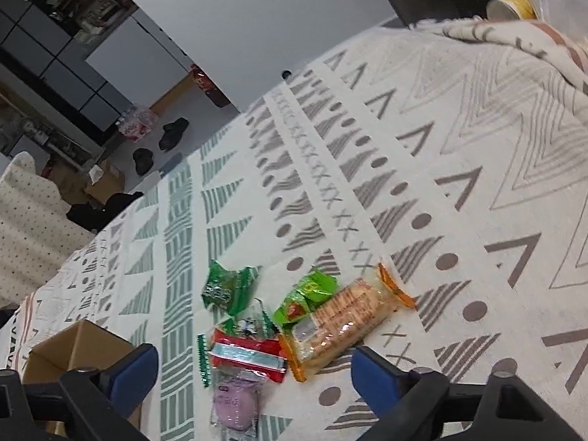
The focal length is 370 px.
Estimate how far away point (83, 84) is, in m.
2.836
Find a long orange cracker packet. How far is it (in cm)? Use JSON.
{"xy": [343, 321], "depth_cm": 26.0}
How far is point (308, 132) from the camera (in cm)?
45.3
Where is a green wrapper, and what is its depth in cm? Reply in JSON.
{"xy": [228, 286], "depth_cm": 36.8}
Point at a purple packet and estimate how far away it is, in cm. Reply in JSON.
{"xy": [235, 404], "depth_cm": 28.1}
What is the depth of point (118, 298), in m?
0.556
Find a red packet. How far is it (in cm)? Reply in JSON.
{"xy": [248, 356], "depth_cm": 29.4}
